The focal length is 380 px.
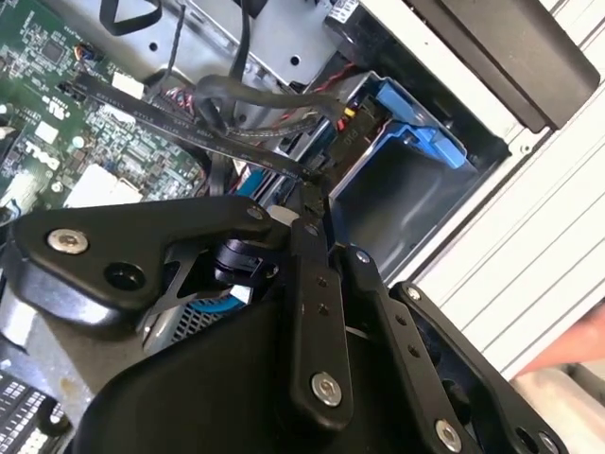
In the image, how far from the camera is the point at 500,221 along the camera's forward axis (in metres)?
0.352

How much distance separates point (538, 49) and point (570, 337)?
52.4 centimetres

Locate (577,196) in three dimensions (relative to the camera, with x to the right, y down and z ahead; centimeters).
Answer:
(25.9, -2.8, 34.8)

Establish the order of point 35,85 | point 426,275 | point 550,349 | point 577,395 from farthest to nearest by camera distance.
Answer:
point 577,395 → point 550,349 → point 426,275 → point 35,85

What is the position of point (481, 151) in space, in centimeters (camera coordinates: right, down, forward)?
(8.1, -3.4, 16.7)

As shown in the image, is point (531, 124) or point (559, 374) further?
point (559, 374)

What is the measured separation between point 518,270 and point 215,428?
387 mm

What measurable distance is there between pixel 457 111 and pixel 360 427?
13.2 centimetres

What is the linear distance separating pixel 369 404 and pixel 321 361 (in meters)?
0.014

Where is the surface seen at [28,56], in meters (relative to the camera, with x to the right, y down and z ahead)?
(-0.192, -0.120, 0.261)

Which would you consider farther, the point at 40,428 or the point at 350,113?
the point at 40,428

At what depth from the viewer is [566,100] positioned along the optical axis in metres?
0.149

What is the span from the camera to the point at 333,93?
204 mm

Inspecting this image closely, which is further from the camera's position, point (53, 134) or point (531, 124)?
point (53, 134)

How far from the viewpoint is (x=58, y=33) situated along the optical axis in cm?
25.8

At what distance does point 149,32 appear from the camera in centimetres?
27.2

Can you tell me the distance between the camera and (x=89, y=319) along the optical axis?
65 millimetres

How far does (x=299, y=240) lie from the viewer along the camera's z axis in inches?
4.38

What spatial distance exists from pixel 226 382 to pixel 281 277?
3.7 cm

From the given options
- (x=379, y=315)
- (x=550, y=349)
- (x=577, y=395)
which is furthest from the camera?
(x=577, y=395)

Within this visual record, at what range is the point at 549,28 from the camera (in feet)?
0.471

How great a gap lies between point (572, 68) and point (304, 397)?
6.49 inches

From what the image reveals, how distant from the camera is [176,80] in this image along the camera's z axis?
282 mm
